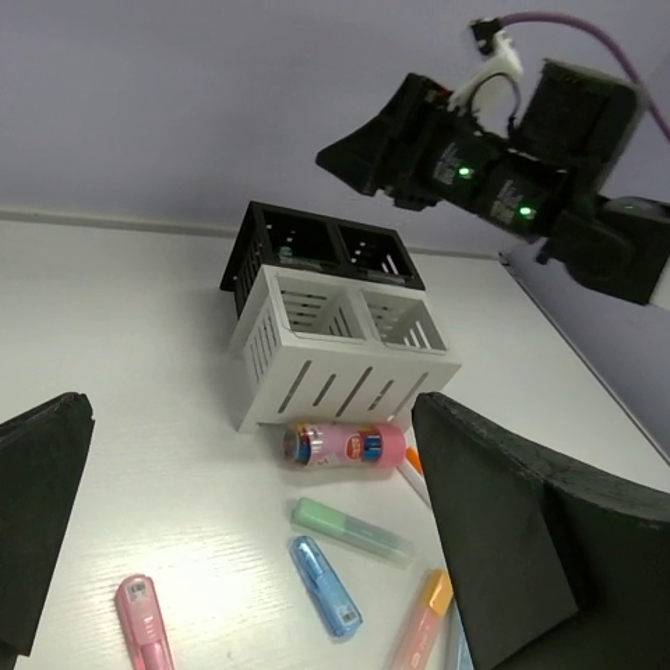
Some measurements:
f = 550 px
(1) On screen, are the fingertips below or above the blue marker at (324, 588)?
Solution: Above
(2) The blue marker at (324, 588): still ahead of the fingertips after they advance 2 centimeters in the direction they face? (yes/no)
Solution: Yes
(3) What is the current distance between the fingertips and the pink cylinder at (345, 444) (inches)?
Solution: 15.3 inches
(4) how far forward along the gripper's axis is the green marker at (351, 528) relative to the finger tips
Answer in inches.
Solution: 3.8 inches
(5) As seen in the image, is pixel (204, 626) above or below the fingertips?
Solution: Below
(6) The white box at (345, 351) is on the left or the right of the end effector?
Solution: Right
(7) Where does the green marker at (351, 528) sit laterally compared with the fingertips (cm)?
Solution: 7.7 centimeters to the right
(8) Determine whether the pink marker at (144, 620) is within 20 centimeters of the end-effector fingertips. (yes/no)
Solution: No
